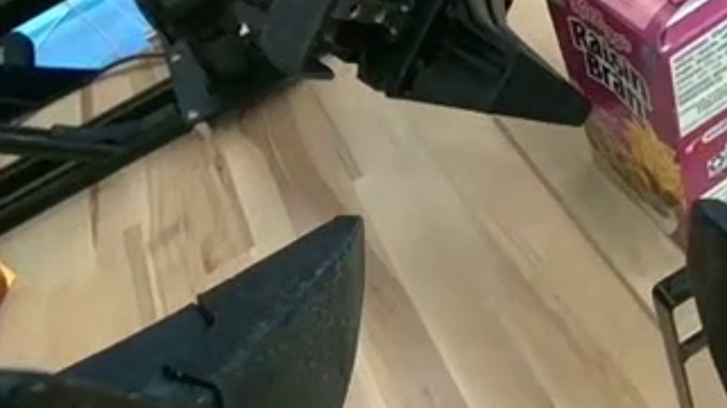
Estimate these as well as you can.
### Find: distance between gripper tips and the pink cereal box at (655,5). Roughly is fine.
About 13 centimeters.

